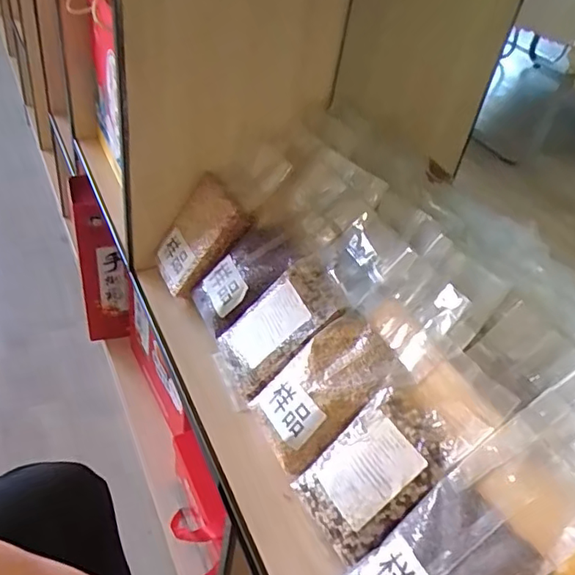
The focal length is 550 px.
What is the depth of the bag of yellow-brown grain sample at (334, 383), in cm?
55.0
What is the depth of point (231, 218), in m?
0.716
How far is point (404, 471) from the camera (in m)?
0.462
